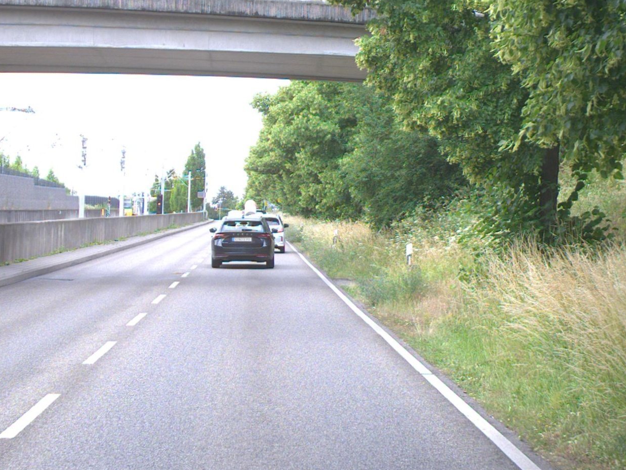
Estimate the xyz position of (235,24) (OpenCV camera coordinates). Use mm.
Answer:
(-1679, -4536, 37779)

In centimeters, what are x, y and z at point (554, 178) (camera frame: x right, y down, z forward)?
(337, -79, 2433)

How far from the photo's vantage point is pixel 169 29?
37.8 m

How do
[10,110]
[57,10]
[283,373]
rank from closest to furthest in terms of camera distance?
[283,373]
[57,10]
[10,110]

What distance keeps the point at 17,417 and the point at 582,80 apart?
200 inches

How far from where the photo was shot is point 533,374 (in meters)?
16.1

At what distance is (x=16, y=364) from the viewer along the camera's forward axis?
58.8ft

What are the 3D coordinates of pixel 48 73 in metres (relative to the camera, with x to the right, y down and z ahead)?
(-6.38, -3.87, 41.96)

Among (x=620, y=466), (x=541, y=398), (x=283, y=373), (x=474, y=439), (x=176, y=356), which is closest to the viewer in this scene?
(x=620, y=466)

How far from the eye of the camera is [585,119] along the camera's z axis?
1185 cm

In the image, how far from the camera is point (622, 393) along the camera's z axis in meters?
12.0

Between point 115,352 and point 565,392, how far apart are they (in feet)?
23.1

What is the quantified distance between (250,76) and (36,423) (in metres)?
29.5

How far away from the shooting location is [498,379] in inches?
635

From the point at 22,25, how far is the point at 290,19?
5832mm

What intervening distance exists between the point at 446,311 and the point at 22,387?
451 inches

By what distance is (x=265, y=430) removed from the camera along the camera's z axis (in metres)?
12.6

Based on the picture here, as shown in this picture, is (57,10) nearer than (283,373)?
No

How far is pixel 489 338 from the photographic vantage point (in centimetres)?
1926

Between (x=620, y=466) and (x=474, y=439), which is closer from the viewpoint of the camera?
(x=620, y=466)

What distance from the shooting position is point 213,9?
37.3 m

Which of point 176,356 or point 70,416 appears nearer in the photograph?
point 70,416

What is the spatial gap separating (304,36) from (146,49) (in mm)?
3432
